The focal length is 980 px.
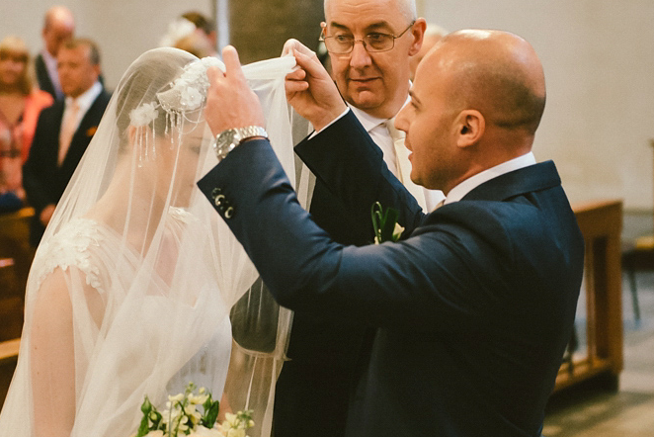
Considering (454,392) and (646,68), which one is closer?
(454,392)

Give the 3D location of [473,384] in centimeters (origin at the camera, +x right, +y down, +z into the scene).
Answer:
(23, 26, 155)

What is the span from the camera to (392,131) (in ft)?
8.28

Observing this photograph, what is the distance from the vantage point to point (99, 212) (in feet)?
6.84

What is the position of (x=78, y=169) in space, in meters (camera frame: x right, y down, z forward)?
(-0.55, -0.11, 2.16)

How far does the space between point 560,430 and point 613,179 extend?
7.20 m

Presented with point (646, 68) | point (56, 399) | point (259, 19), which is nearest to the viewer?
point (56, 399)

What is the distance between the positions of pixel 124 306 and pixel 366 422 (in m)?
0.61

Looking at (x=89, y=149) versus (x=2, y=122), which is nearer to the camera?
(x=89, y=149)

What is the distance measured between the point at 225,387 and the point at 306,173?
507 millimetres

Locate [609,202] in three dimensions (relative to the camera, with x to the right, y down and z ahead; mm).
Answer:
(1608, -94, 5601)

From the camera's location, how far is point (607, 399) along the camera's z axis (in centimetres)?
538

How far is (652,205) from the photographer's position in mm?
11422

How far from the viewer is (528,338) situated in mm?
1541

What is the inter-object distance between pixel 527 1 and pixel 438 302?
1073 centimetres

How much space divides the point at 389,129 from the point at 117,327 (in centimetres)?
94

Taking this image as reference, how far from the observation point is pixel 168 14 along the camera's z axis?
12.9 meters

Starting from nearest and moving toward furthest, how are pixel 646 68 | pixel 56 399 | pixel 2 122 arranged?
pixel 56 399 → pixel 2 122 → pixel 646 68

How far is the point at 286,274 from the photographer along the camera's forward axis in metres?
1.42

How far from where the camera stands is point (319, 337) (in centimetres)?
205

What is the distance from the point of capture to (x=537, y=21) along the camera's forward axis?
11.6 metres

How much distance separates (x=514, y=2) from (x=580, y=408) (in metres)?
7.37

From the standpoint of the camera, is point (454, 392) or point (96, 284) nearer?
point (454, 392)
